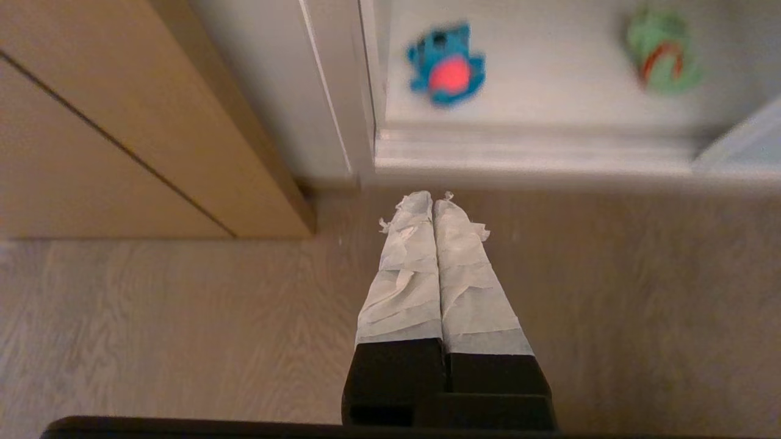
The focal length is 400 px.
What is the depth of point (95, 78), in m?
0.362
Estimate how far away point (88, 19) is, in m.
0.303
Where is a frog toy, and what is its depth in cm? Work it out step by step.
Position in the image: (451, 69)
Opposite edges: (428, 33), (461, 100)
Size in the image = sqrt((461 - 428)^2 + (100 - 33)^2) = 75 px
Actual size: about 14.8 cm
Depth = focal length * actual size / size in the image = 400 * 14.8 / 75 = 78.9 cm
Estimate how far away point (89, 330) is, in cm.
75.0
